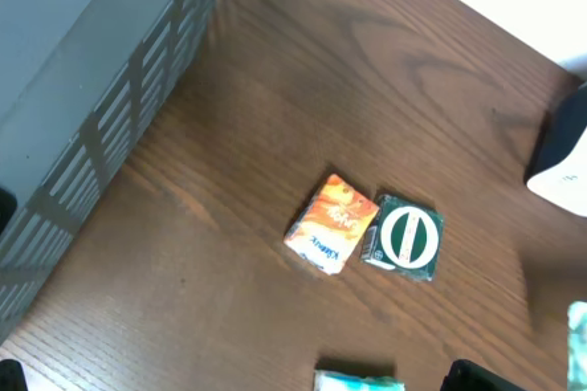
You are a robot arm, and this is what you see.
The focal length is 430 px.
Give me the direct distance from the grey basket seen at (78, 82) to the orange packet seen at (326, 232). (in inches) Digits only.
9.7
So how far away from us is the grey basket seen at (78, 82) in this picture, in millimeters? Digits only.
178
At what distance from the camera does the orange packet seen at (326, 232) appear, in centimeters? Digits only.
36.9
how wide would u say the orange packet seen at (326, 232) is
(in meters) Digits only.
0.053
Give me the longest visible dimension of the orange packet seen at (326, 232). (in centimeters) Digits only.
7.5
